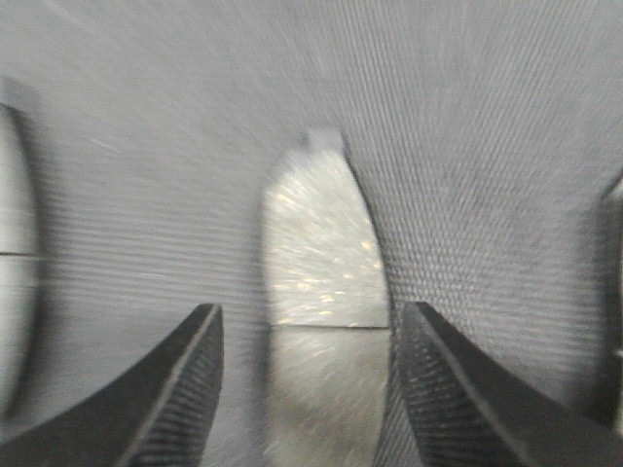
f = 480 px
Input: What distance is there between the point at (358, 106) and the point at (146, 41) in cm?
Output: Looks like 8.2 cm.
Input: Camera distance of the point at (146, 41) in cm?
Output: About 17.8 cm from the camera.
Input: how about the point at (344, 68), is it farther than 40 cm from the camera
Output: no
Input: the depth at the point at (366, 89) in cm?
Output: Maybe 16.6 cm.
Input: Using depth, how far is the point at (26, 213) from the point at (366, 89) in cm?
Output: Best guess: 12.4 cm.
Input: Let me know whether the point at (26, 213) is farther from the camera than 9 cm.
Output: yes
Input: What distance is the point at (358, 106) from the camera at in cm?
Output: That's 16.6 cm.
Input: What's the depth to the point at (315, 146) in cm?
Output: Depth: 16.7 cm.
